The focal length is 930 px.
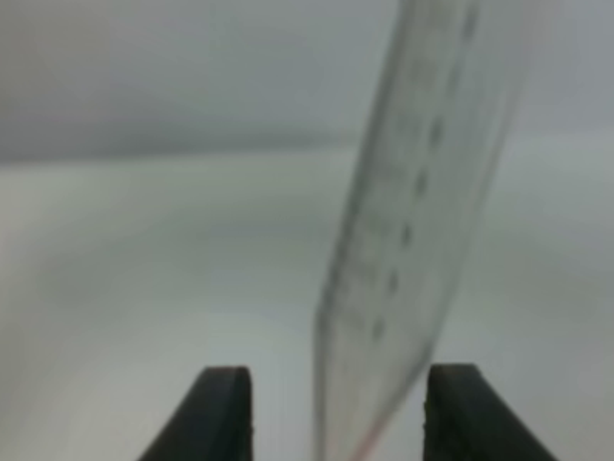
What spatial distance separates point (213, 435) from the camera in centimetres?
9.7

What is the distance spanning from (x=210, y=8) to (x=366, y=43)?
0.116m

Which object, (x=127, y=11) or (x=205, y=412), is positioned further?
(x=127, y=11)

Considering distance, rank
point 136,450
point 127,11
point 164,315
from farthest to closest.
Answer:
point 127,11 > point 164,315 > point 136,450

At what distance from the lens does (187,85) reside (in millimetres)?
654

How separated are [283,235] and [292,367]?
115 millimetres

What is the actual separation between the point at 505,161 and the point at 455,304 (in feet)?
0.562

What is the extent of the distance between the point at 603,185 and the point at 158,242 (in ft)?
1.007

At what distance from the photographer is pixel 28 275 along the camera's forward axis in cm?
52.1

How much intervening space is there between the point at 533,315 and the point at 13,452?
28.0 centimetres

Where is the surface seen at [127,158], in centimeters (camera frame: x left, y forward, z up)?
(13.0, 67.1, 5.3)

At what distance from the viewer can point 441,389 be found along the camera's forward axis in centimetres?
10.8

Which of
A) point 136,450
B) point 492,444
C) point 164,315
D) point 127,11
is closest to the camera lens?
point 492,444

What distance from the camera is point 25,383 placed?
455 millimetres

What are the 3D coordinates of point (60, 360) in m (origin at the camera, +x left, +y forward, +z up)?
(0.123, 0.469, -0.065)

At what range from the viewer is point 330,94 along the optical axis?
682 mm

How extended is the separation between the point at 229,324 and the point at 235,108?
223 millimetres

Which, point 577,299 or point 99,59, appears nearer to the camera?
point 577,299

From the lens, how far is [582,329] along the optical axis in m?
0.515

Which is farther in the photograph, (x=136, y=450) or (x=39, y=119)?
(x=39, y=119)

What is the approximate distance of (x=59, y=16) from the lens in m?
0.606

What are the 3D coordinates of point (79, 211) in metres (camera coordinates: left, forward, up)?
(0.140, 0.573, 0.011)

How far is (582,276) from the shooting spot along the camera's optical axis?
553mm
